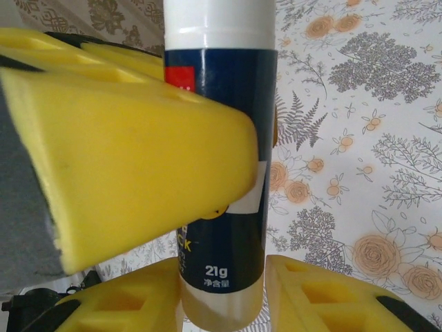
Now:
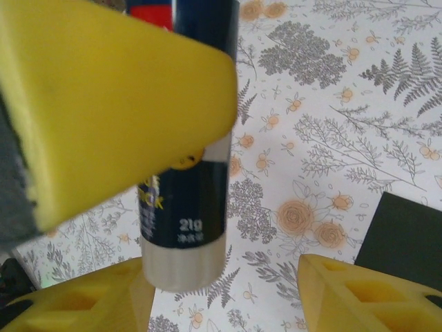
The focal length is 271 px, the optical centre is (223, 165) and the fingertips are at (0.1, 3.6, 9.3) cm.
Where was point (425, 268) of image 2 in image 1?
out of view
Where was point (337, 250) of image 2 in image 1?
[436, 304]
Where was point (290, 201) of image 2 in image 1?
[369, 235]
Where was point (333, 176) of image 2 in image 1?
[426, 207]
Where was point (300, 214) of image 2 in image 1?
[382, 252]
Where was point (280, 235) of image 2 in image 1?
[356, 275]
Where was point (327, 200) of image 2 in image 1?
[419, 238]
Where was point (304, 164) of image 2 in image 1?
[386, 191]
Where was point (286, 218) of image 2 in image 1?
[364, 255]
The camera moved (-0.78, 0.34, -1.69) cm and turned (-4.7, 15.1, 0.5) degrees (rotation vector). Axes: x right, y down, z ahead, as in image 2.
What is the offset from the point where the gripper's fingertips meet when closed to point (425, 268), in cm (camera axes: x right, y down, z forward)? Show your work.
Same point in image 1: out of view, so can't triangulate
Depth by eye: about 25.4 cm
Right of the camera: about 19.3 cm
Down from the camera: about 9.8 cm
Offset = (right, down, depth) - fingertips = (19.3, 9.8, 25.4) - (0.1, 3.6, 9.3) = (19.2, 6.2, 16.1) cm
Would the fingertips close on that exact spot? no
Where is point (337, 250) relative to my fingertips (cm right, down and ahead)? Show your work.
Same point in image 1: (436, 304)
Lens distortion: small
With the camera's turn undone = (436, 304) rotated by (4.7, -15.1, -0.5) degrees = (334, 258)
Parallax in y = 258 - 250 = 8 px, too small to triangulate
Depth by eye: about 28.7 cm
Right of the camera: about 12.2 cm
Down from the camera: about 9.1 cm
Offset = (right, down, depth) - fingertips = (12.2, 9.1, 28.7) - (0.1, 3.6, 9.3) = (12.1, 5.5, 19.4) cm
Would the fingertips close on that exact spot? no
